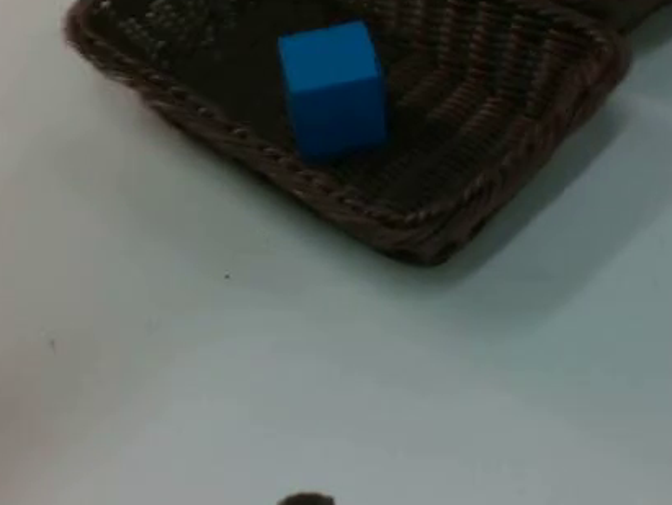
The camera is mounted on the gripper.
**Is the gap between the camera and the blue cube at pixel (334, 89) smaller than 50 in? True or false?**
true

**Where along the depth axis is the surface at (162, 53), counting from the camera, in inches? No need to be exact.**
25

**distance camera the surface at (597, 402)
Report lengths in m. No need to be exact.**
0.46

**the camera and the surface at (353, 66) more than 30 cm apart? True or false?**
true

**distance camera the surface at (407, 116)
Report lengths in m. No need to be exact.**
0.59

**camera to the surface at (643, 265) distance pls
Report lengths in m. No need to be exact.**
0.51

